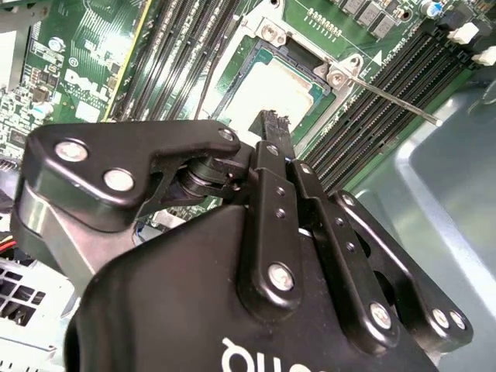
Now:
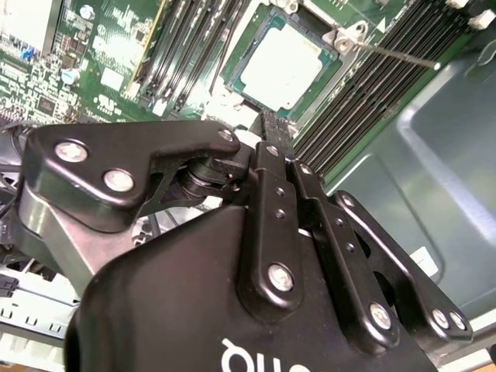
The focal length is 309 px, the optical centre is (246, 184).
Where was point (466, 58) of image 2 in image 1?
[470, 93]
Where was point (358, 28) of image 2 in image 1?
[352, 61]
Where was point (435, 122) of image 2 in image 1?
[435, 163]
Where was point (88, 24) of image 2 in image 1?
[59, 56]
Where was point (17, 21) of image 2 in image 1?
out of view
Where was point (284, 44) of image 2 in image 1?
[270, 80]
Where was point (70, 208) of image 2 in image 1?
on the gripper
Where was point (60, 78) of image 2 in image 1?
[31, 112]
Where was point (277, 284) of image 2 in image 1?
on the gripper
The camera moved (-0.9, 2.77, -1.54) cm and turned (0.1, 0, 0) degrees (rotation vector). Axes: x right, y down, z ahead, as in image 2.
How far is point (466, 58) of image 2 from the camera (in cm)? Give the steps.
Same point in image 1: (470, 93)
Lens distortion: small
With the camera's turn undone = (470, 93) rotated by (-0.1, 0, 0) degrees = (470, 94)
Parallax in y = 94 − 58 = 36 px
Pixels from centre = 94 − 184 = -90 px
Depth = (focal length × move down − pixels from centre × move ahead) ÷ parallax = (309 × 2.77 − (-90) × (-1.54)) ÷ 36 = (855.93 − 138.6) ÷ 36 = 717.33 ÷ 36 = 19.9 cm
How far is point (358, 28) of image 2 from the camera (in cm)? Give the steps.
Same point in image 1: (352, 61)
Lens distortion: small
With the camera's turn undone = (352, 61) rotated by (-0.1, 0, 0) degrees = (352, 62)
Parallax in y = 62 − 28 = 34 px
Pixels from centre = 62 − 184 = -122 px
Depth = (focal length × move down − pixels from centre × move ahead) ÷ parallax = (309 × 2.77 − (-122) × (-1.54)) ÷ 34 = (855.93 − 187.88) ÷ 34 = 668.05 ÷ 34 = 19.6 cm
